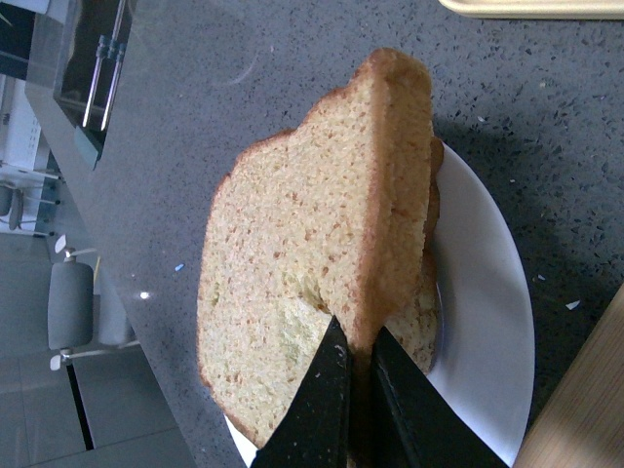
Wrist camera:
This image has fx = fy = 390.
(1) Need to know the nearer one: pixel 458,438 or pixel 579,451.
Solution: Should be pixel 458,438.
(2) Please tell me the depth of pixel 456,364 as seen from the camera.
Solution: 0.145 m from the camera.
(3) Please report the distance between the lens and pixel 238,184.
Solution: 0.169 m, roughly.
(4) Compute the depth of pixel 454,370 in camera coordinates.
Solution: Close to 0.145 m.
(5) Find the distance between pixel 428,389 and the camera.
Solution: I'd estimate 0.074 m.
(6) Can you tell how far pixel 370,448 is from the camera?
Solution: It's roughly 0.079 m from the lens.
